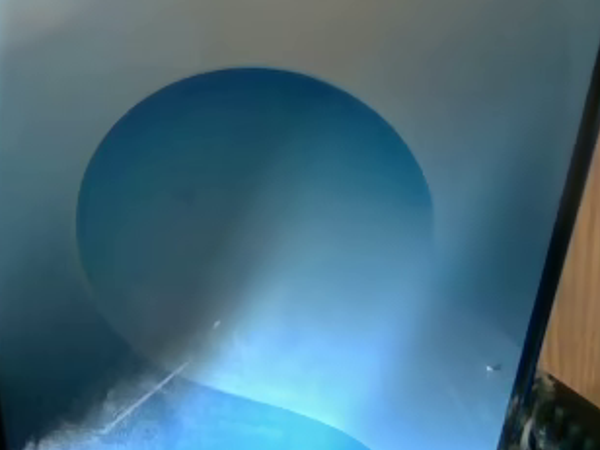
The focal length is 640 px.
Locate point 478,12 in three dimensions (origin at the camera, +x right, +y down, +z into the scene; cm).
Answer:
(1.9, -2.3, 6.8)

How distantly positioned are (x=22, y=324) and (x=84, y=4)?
0.04m

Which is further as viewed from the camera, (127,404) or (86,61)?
(127,404)

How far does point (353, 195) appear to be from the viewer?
0.252ft

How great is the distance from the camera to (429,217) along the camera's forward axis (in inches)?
3.10

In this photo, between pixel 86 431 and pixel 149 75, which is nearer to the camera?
pixel 149 75

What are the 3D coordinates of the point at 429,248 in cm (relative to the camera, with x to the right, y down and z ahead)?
(1.6, 0.3, 8.1)

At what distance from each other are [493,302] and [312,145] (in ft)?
0.11

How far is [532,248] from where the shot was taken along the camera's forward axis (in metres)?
0.08

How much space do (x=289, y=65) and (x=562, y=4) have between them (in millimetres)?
30

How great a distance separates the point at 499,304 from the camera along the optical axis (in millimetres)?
85

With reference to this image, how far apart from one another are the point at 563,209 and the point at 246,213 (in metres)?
0.04

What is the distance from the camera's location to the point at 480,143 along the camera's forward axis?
0.07 meters

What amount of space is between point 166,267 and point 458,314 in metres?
0.04

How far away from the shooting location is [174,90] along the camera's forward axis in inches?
2.76

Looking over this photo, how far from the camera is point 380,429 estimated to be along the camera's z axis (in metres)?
0.09

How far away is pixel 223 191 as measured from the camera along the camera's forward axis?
2.99 inches

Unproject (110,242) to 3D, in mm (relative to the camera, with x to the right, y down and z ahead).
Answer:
(-24, 2, 78)

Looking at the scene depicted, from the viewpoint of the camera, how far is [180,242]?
0.08 meters
